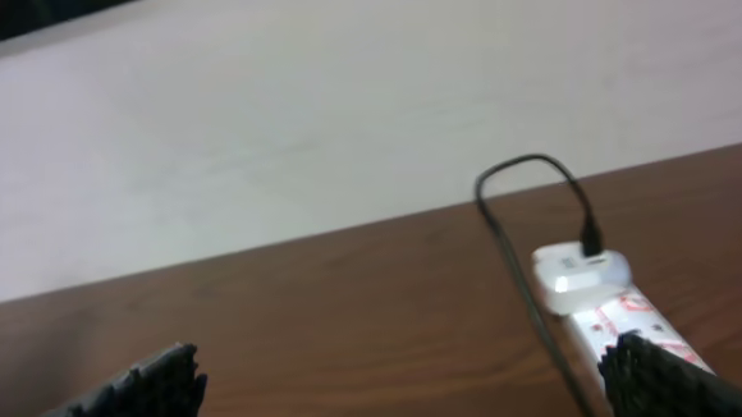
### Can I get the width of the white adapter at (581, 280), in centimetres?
7 centimetres

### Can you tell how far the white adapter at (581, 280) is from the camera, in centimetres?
33 centimetres

